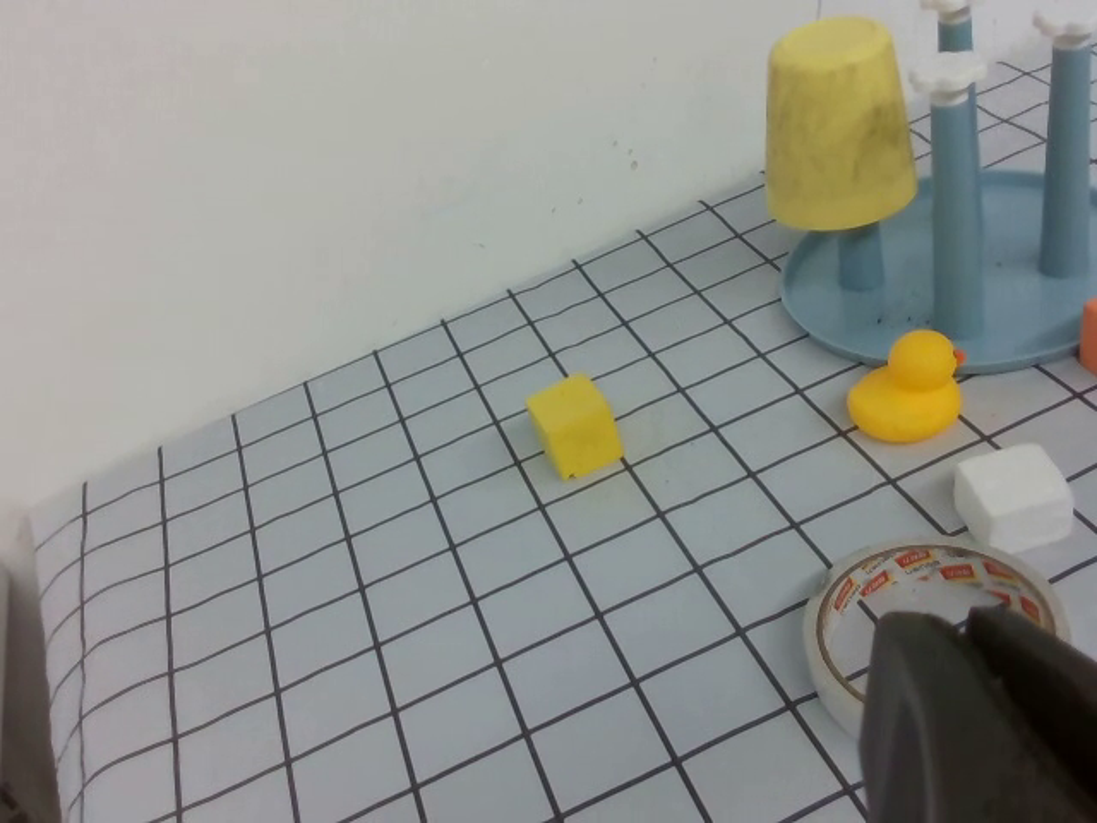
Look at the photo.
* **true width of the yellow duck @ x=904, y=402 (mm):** 52
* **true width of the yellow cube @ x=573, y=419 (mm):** 37
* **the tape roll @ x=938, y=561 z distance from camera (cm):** 41.8
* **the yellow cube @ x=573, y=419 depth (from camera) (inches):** 20.2
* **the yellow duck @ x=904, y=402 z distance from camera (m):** 0.480
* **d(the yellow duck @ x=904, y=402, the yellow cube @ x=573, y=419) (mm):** 154
